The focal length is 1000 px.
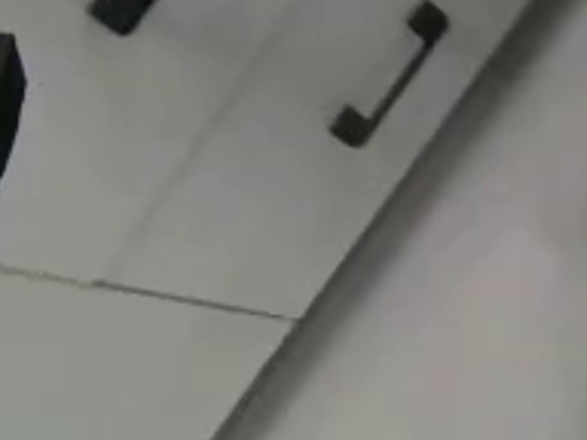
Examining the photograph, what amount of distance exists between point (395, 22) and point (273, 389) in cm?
28.6

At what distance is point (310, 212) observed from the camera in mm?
600

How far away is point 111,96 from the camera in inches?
17.98

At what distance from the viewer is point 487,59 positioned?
0.63 meters

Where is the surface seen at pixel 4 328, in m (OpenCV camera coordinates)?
(-0.138, 0.052, 0.500)

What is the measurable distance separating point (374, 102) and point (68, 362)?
0.22m

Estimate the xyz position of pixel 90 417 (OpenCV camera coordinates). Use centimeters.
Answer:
(-11.2, 10.9, 58.1)

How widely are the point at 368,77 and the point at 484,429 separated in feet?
0.94

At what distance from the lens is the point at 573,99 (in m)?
0.73

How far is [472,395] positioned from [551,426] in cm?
6.0

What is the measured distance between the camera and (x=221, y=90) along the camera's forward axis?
1.632 feet

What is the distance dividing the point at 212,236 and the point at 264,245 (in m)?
0.04

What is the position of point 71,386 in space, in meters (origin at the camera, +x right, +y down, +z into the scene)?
(-0.117, 0.088, 0.556)

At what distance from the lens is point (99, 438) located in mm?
597

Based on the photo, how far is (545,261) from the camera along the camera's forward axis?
71.6 centimetres

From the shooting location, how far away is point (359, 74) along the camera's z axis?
0.56m

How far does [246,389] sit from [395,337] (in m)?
0.14

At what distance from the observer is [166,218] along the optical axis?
52.4 centimetres
